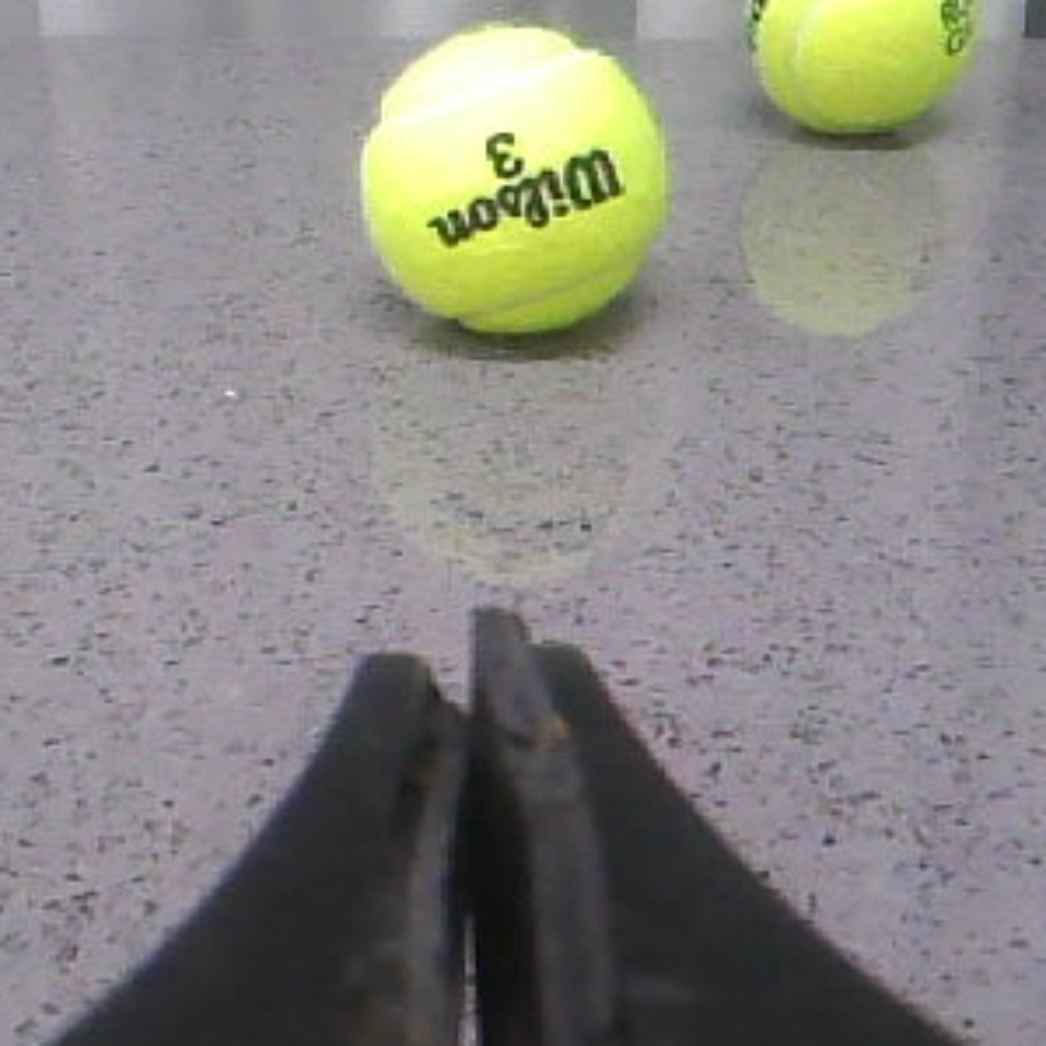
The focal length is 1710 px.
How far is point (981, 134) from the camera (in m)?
0.53
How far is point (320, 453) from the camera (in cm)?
33.8
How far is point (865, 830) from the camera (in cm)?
23.4
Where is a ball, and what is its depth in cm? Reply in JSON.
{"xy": [516, 155], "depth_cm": 35.6}
